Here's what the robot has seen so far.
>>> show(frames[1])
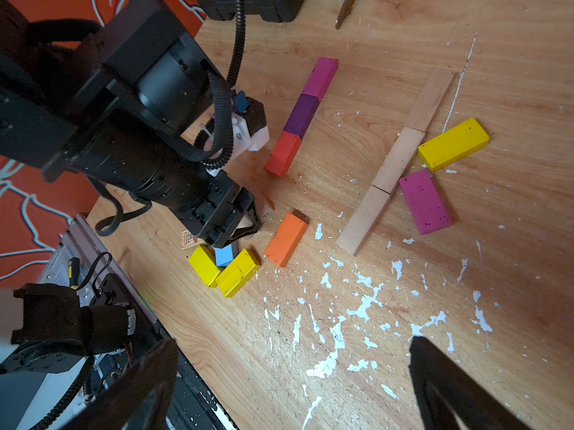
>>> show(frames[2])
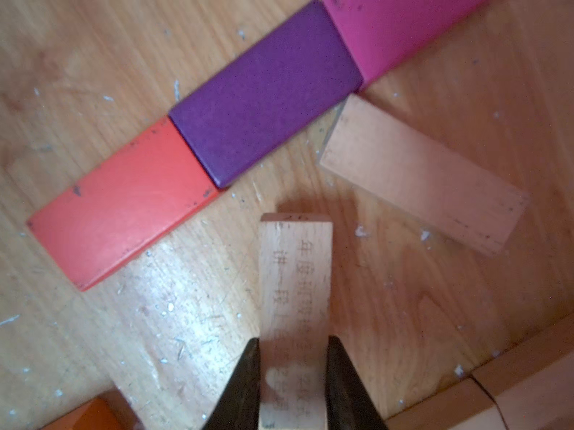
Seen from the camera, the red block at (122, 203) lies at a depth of 8.4 cm.
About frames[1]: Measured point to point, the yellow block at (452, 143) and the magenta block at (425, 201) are 6.8 cm apart.
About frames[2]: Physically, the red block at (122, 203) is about 6.1 cm in length.
